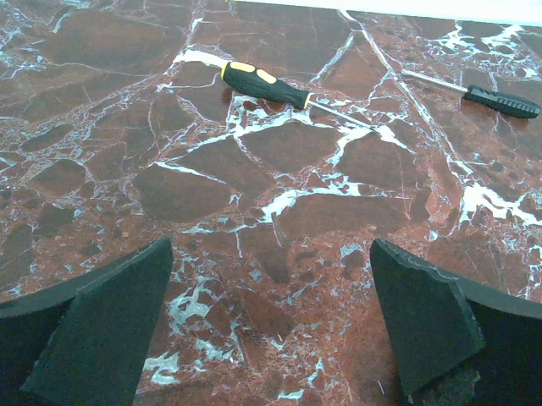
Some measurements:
1. Estimate the camera's range to the surface at (152, 63).
a) 323 millimetres
b) 658 millimetres
a) 323 millimetres
2. Which is further off, the surface at (201, 355) or the surface at (314, 198)?
a) the surface at (314, 198)
b) the surface at (201, 355)
a) the surface at (314, 198)
3. Are the camera and the surface at (240, 96) separated by more than 400 millimetres?
a) Yes
b) No
b) No
4. Looking at this photo, what's the depth of the surface at (213, 392)?
a) 185 millimetres
b) 115 millimetres
a) 185 millimetres
5. From the camera, how far is the surface at (16, 50)?
a) 940 millimetres
b) 180 millimetres
c) 542 millimetres
d) 312 millimetres
d) 312 millimetres
6. How much distance separates the camera from the surface at (256, 30)?
a) 741 millimetres
b) 186 millimetres
c) 372 millimetres
d) 93 millimetres
c) 372 millimetres
